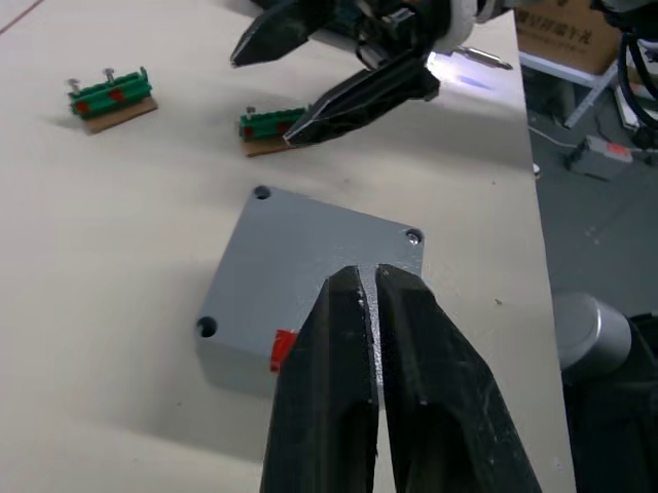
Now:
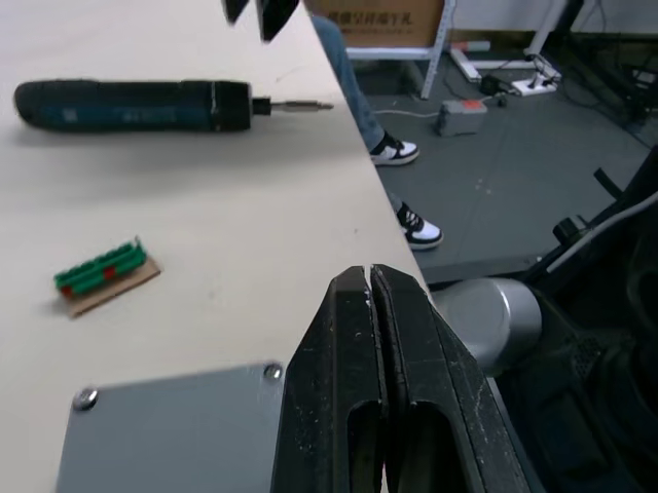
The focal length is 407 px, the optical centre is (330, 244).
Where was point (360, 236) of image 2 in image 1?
[495, 190]
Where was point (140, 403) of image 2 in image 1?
[305, 211]
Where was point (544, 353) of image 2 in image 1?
[619, 382]
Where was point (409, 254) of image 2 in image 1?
[536, 222]
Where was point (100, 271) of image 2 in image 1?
[275, 124]
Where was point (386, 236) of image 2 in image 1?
[519, 199]
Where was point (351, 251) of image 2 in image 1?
[483, 198]
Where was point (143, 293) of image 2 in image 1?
[297, 158]
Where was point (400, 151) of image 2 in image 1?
hidden
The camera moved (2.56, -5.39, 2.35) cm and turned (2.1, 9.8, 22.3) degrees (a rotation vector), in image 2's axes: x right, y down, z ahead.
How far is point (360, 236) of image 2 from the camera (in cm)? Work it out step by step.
In image 1: (495, 190)
Lens distortion: small
Without the rotation = (495, 190) rotated by (-2.1, -9.8, -22.3) degrees = (392, 165)
Disparity in y = 165 − 236 = -71 px
Pixels from centre = 165 − 244 = -79 px
Depth = (focal length × move down − pixels from centre × move ahead) / disparity = (407 × (-5.39) − (-79) × 2.35) / (-71) = (-2193.73 − (-185.65)) / (-71) = -2008.08 / (-71) = 28.3 cm
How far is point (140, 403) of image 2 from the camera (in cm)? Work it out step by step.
In image 1: (305, 211)
Lens distortion: small
Without the rotation = (305, 211) rotated by (-2.1, -9.8, -22.3) degrees = (227, 251)
Disparity in y = 251 − 403 = -152 px
Pixels from centre = 251 − 244 = 7 px
Depth = (focal length × move down − pixels from centre × move ahead) / disparity = (407 × (-5.39) − 7 × 2.35) / (-152) = (-2193.73 − 16.45) / (-152) = -2210.18 / (-152) = 14.5 cm
